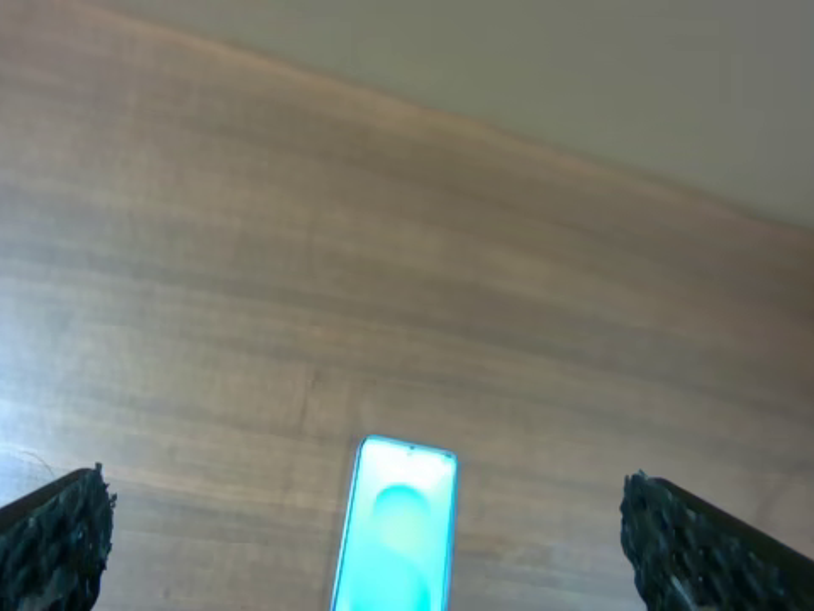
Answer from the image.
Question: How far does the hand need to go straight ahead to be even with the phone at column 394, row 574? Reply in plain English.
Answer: The axial distance from the jaws to the phone at column 394, row 574 is 159 mm.

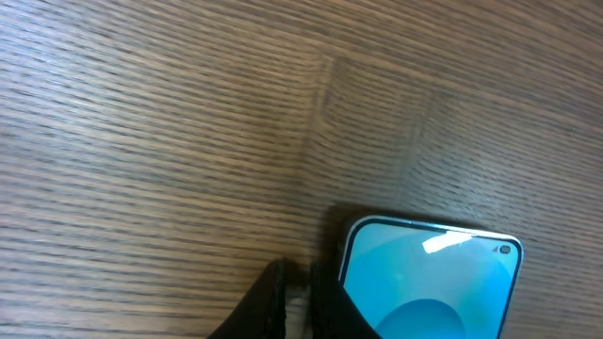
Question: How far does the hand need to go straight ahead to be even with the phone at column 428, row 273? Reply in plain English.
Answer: The axial distance from the jaws to the phone at column 428, row 273 is 8 mm.

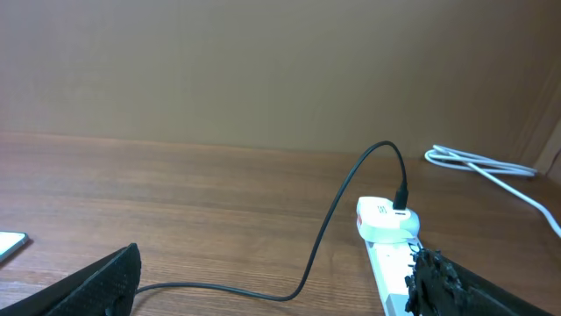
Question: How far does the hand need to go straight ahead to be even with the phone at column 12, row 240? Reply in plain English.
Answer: The axial distance from the jaws to the phone at column 12, row 240 is 188 mm.

